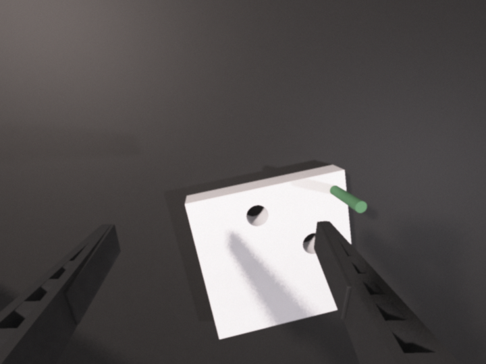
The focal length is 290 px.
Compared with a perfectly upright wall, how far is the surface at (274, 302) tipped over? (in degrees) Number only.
90

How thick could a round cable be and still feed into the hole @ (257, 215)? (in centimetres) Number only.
1.9

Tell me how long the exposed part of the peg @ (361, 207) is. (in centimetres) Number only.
4.2

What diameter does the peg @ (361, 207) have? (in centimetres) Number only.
0.8

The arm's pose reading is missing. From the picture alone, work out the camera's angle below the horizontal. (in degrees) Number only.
74

